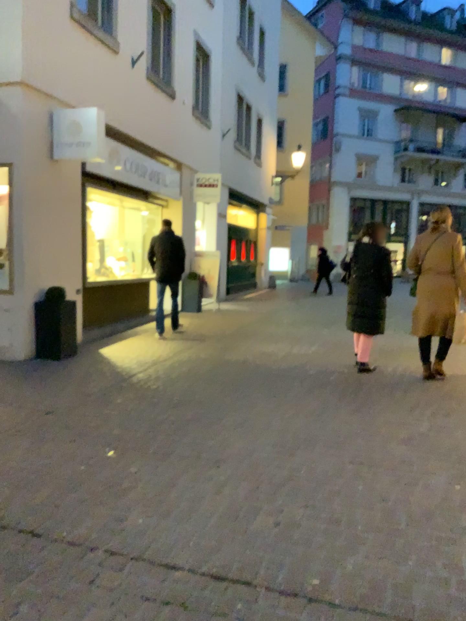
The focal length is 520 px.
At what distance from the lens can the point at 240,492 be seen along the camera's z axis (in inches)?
109

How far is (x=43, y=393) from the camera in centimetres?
489

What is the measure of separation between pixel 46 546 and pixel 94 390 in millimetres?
2671

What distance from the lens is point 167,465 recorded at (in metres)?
3.14

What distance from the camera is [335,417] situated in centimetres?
398

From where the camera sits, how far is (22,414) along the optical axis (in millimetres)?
4254

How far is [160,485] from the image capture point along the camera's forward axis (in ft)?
9.46

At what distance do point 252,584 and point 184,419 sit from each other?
6.86 ft

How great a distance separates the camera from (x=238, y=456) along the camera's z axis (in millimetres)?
3270

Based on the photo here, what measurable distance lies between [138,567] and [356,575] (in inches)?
34.6

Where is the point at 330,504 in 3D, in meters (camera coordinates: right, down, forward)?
(0.49, 1.00, 2.59)

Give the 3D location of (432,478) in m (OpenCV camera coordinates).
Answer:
(1.10, 0.96, 2.85)

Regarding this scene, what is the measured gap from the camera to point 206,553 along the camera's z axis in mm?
2215

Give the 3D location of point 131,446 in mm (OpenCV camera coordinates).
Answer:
(-679, 960, 3484)

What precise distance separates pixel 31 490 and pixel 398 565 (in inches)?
77.0

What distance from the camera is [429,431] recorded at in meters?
3.58
